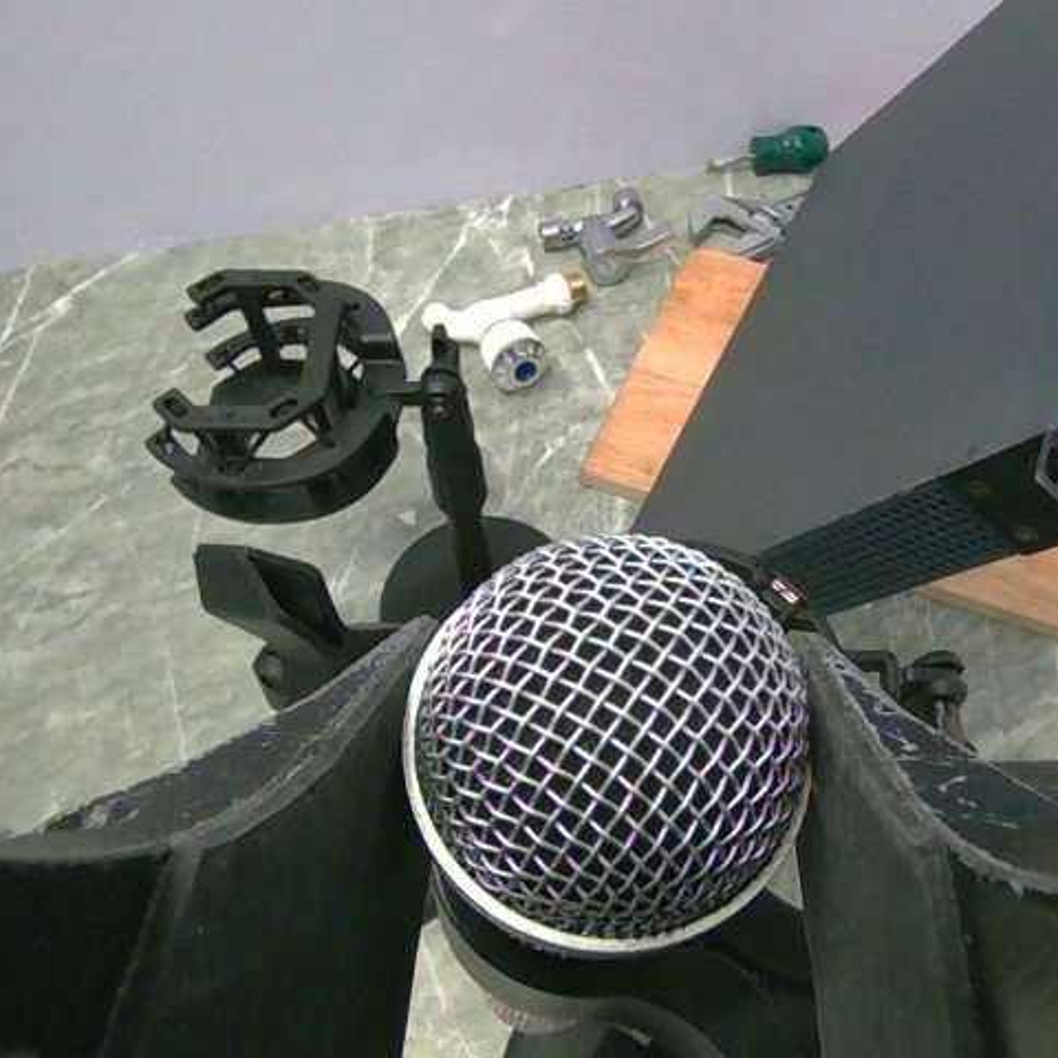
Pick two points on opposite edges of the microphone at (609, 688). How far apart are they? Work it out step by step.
True span: about 5.2 cm
Endpoints: (609, 536), (609, 951)
Span in pixels = 951 - 536 = 415 px
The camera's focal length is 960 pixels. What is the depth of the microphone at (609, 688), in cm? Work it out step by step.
Depth = focal length * true span / span in pixels = 960 * 5.2 / 415 = 12.0 cm
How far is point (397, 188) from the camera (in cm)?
68.9
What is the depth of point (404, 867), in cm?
11.6
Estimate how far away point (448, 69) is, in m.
0.632
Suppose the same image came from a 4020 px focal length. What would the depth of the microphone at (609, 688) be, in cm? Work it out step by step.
Depth = focal length * true span / span in pixels = 4020 * 5.2 / 415 = 50.4 cm
